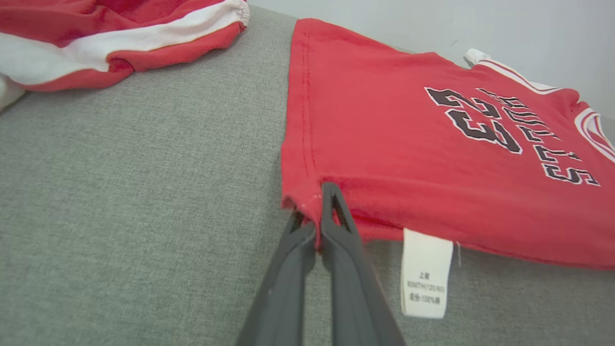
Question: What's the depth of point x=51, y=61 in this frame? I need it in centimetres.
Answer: I'd estimate 15.2cm.

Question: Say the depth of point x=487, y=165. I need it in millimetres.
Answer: That's 204mm.

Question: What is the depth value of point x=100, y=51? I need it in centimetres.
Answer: Around 17.5cm.

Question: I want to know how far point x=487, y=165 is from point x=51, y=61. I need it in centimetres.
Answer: That's roughly 29.4cm.

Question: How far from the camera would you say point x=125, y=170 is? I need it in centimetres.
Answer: It's roughly 14.8cm from the lens.

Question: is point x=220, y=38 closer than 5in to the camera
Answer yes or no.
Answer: no

